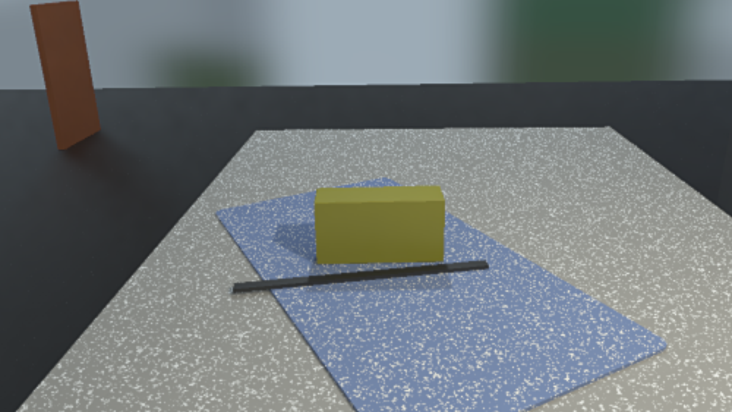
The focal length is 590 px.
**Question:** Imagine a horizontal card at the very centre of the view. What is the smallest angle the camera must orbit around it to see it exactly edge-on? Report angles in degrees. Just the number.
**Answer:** 22

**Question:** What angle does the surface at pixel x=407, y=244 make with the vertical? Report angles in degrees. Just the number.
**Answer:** 0

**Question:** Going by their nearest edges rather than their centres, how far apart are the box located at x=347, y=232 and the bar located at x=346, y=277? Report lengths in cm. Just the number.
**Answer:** 0.8

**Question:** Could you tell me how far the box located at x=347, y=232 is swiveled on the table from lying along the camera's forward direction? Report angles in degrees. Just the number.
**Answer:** 90

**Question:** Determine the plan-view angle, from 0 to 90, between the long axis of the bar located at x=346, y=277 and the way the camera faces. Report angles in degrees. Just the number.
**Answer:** 82

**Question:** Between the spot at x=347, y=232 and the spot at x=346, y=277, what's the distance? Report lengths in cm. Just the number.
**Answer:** 3.8

